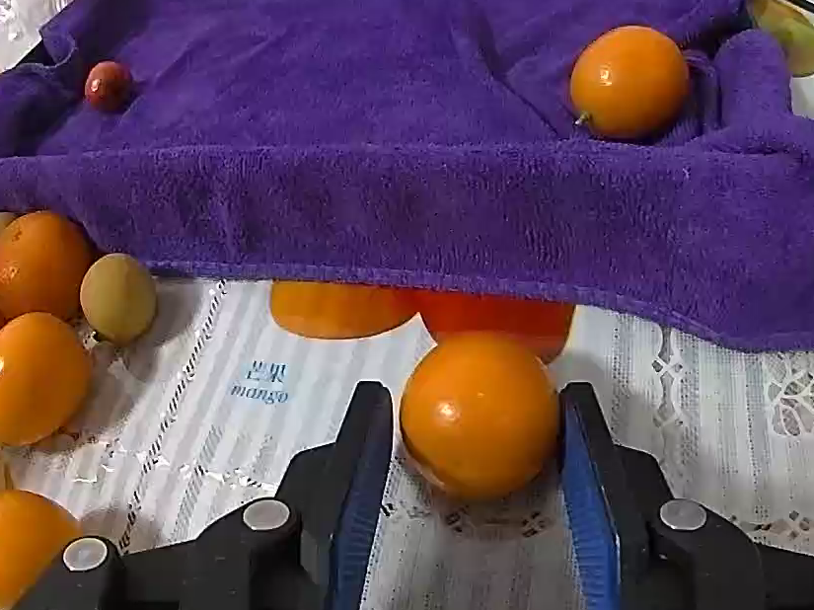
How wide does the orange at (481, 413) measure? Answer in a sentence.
It's about 2.9 cm across.
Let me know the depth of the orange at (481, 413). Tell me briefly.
Maybe 10.2 cm.
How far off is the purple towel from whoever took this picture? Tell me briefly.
Approximately 20.7 cm.
